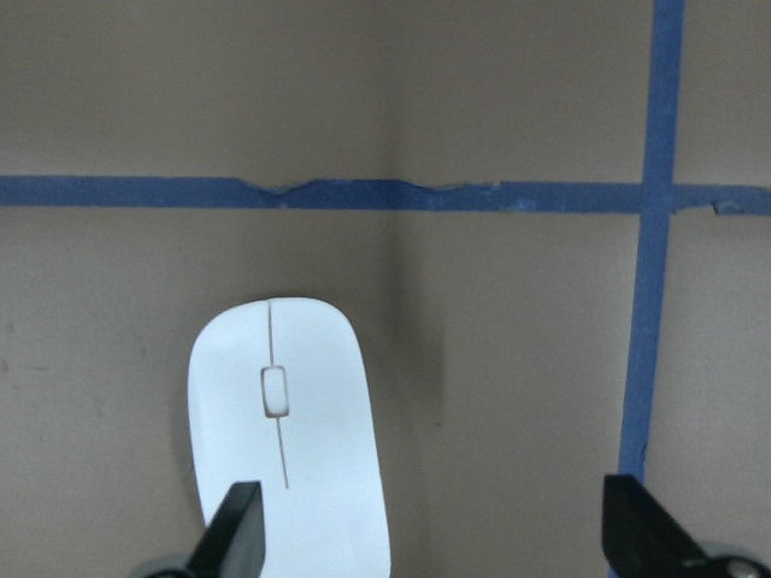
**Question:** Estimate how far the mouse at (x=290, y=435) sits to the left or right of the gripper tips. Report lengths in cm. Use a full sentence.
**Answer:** The left-right offset of the mouse at (x=290, y=435) with respect to the end effector is 4.1cm to the left.

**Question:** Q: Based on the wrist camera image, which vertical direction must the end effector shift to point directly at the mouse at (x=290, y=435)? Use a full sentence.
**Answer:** For pointing at the mouse at (x=290, y=435), the required shift in the wrist image is up.

